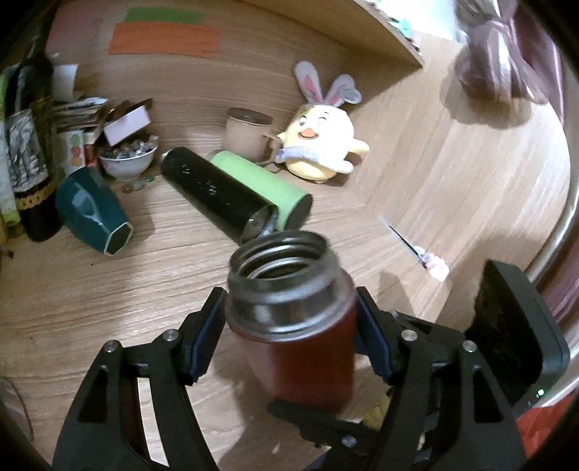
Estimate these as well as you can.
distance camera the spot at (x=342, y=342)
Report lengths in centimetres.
Around 8.7cm

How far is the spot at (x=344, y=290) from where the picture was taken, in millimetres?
Around 89mm

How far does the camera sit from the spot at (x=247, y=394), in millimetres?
Around 137mm

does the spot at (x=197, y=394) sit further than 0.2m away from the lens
No

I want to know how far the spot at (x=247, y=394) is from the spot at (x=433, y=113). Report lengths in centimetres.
Around 51.1cm

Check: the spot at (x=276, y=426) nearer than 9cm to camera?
No

